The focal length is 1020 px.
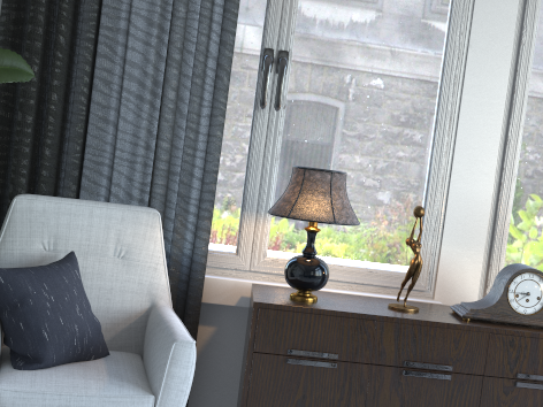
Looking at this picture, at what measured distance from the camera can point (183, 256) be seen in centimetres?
329

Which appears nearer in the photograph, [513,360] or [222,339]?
[513,360]

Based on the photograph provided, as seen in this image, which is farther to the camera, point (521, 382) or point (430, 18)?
point (430, 18)

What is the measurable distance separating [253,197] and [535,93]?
102 cm

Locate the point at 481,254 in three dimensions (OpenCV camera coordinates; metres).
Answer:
(0.72, 0.18, 3.44)

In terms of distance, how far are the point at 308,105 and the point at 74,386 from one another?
4.15ft

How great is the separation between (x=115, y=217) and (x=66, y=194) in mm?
231

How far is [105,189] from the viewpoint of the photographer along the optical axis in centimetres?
328

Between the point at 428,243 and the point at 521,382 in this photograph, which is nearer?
the point at 521,382

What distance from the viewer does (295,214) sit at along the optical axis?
2.94 meters

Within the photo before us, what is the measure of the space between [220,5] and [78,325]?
1.11 m

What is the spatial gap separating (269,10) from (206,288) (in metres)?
0.93

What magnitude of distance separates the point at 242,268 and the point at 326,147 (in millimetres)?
490

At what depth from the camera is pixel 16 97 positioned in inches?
129

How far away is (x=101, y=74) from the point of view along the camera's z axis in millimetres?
3239

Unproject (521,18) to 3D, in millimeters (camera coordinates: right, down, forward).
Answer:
(845, -625, 3396)

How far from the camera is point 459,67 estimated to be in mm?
3397

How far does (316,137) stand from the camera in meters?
3.42

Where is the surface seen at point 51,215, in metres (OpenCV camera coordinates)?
(-0.64, 0.04, 3.07)

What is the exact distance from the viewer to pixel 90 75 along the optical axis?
324 cm

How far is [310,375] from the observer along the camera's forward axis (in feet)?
9.65
